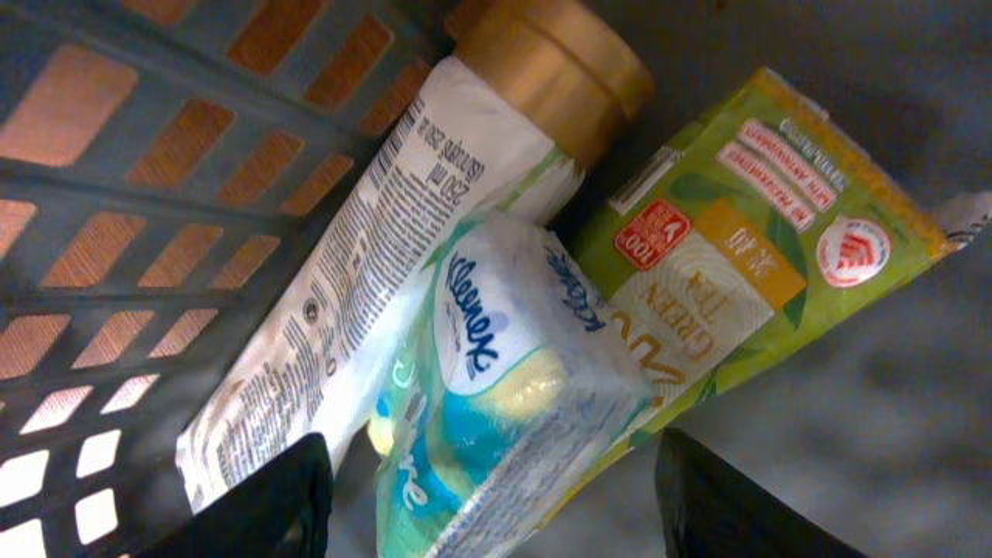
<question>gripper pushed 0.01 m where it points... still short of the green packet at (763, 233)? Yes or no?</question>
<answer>yes</answer>
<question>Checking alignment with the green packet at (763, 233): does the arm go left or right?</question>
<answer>right</answer>
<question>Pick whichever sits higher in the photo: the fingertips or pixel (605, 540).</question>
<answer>the fingertips</answer>
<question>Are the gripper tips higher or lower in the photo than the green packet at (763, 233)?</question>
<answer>lower</answer>
